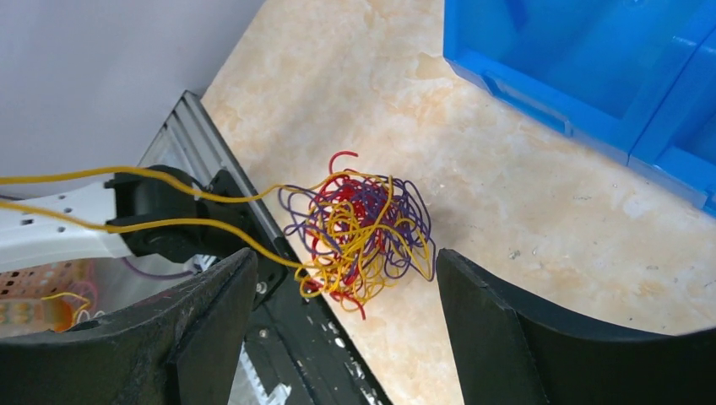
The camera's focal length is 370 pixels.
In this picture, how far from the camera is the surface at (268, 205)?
about 17.9 in

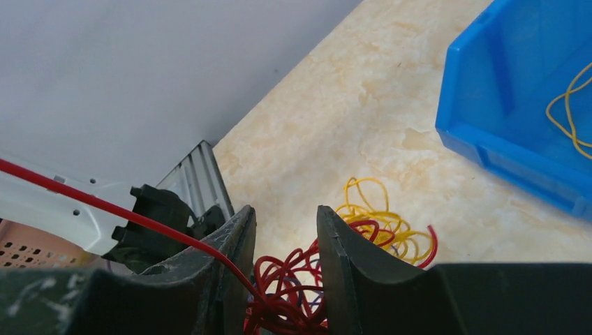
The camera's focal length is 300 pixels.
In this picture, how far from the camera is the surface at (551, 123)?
about 10.1 in

